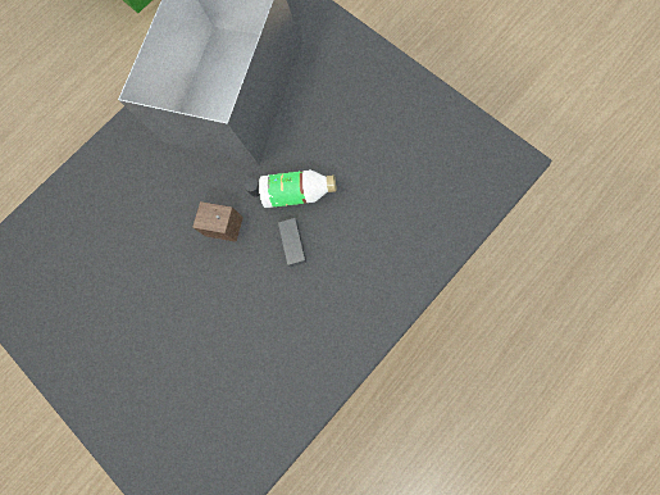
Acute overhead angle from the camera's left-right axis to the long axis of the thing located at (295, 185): 4 deg
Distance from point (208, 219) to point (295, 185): 16.2 centimetres
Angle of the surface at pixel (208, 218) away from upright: 90 deg
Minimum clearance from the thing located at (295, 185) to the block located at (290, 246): 2.4 centimetres
